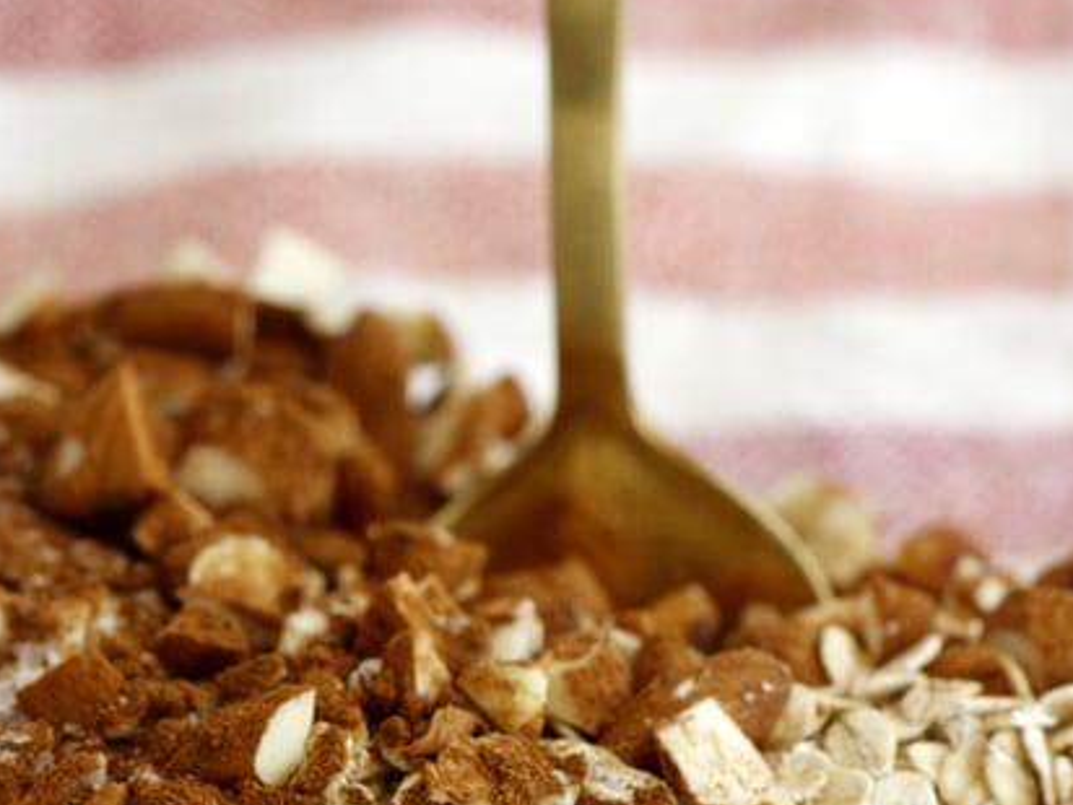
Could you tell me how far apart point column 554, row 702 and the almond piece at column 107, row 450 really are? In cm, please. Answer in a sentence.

Going straight from point column 554, row 702 to the almond piece at column 107, row 450 covers 5.6 cm.

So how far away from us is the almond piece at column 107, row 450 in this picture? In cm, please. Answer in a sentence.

The z-distance from the camera to the almond piece at column 107, row 450 is 41.1 cm.

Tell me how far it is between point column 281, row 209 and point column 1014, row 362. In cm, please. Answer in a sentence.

The distance separating point column 281, row 209 and point column 1014, row 362 is roughly 7.3 cm.

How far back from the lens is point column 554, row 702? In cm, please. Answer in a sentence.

Point column 554, row 702 appears at a camera distance of 37.4 cm.

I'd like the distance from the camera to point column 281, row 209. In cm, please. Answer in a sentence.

Point column 281, row 209 has a depth from the camera of 48.5 cm.

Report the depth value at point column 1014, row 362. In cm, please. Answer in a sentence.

Point column 1014, row 362 lies at roughly 46.9 cm from the camera.

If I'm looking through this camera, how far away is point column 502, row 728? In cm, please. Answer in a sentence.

The scene depth at point column 502, row 728 is 37.0 cm.

